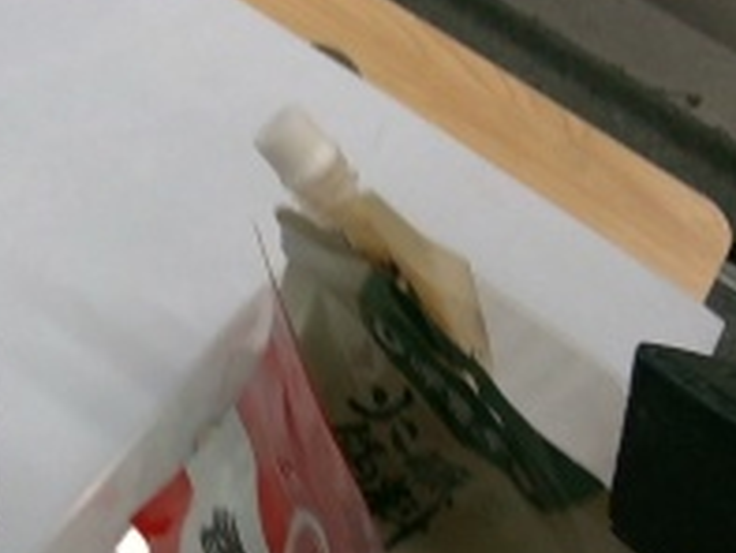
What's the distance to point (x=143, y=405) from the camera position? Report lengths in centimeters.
Around 33.6 cm.
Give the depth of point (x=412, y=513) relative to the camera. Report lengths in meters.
Around 0.261 m.
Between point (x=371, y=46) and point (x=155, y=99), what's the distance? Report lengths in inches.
Around 6.0 in.
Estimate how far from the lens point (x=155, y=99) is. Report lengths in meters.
Around 0.418 m.
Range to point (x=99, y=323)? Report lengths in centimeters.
Around 34.8 cm.
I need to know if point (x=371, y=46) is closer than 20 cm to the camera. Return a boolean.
False
